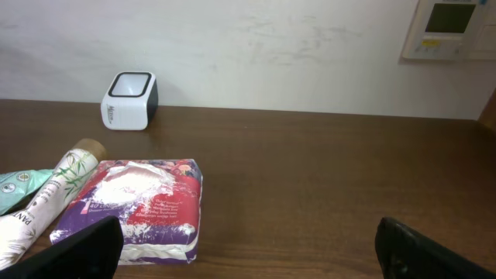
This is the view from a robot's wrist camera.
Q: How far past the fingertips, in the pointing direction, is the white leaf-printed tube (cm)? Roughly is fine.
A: In the pointing direction, the distance still to close between the jaws and the white leaf-printed tube is 12 cm.
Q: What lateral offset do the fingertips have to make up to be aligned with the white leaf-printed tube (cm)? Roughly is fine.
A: The lateral move that lines the hand up with the white leaf-printed tube is 23 cm left.
